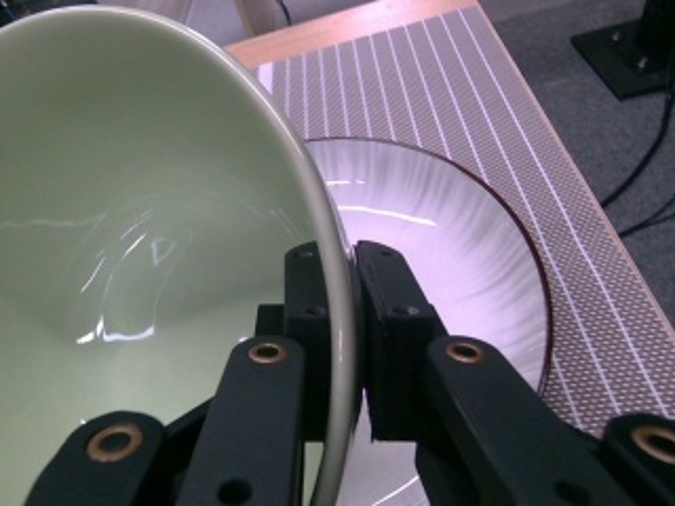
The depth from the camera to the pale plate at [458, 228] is 19.4 cm.
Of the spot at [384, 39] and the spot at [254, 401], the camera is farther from the spot at [384, 39].
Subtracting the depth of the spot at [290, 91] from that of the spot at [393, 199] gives -10.5 cm.
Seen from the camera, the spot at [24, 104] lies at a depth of 12.9 cm.
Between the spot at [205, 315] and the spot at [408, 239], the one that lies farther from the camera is the spot at [408, 239].
